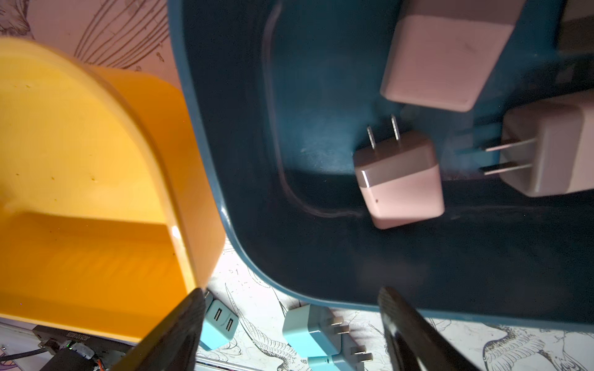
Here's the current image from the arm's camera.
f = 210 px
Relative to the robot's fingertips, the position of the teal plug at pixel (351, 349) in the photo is lower.
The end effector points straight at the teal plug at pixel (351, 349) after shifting 0.059 metres right and 0.150 metres down.
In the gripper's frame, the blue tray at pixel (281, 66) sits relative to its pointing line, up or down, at 0.090 metres up.
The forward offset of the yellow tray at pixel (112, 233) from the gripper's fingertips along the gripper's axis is 0.095 metres.
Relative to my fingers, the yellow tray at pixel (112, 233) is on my left.
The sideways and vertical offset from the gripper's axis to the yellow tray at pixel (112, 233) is 0.176 metres left and 0.044 metres down.
